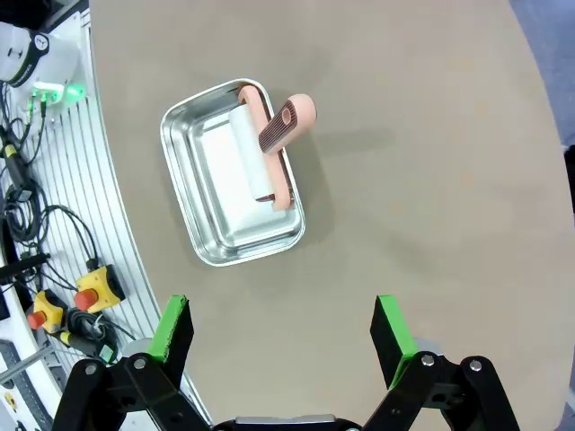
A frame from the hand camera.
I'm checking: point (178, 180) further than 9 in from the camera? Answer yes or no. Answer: Yes
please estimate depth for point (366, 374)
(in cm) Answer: 39.3 cm
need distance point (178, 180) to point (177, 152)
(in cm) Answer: 3.7 cm
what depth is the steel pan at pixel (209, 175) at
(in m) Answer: 0.387 m
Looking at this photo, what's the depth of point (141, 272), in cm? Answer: 59.5 cm
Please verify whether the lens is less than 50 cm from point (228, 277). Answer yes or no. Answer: Yes
